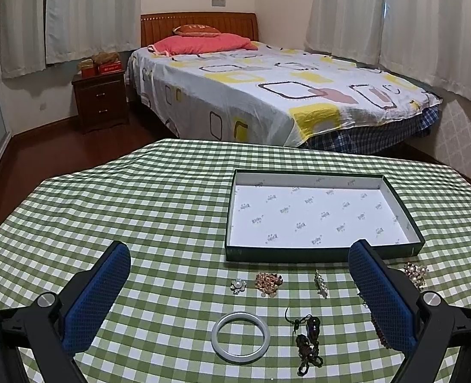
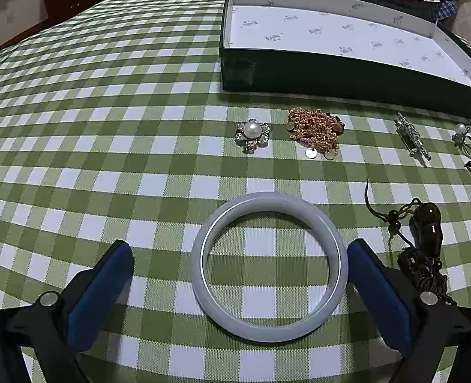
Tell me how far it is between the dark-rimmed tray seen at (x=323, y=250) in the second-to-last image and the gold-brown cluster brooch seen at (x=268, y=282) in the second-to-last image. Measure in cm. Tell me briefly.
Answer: The distance is about 8.9 centimetres.
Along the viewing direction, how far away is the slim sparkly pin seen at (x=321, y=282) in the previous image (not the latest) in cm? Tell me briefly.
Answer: I'd estimate 34.1 centimetres.
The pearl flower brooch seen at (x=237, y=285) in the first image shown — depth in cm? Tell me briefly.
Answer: Somewhere near 34.4 centimetres.
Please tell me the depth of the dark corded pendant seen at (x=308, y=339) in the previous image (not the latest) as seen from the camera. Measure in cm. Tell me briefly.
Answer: Close to 27.3 centimetres.
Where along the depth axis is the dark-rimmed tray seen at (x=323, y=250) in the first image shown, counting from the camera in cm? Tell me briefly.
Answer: 35.7 centimetres.
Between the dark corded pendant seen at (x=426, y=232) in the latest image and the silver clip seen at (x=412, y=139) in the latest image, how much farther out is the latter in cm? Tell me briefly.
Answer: About 4.0 centimetres.
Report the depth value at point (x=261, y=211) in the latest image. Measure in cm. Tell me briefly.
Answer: About 12.9 centimetres.
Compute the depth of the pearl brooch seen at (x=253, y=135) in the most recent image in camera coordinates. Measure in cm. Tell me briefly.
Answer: Roughly 15.1 centimetres.
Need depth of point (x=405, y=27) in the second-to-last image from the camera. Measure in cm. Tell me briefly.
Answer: 128.1 centimetres, roughly.
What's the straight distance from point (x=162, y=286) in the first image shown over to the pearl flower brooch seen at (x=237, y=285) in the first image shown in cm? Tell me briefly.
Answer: I'd say 10.5 centimetres.
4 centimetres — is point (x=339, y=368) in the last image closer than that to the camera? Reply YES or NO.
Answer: NO
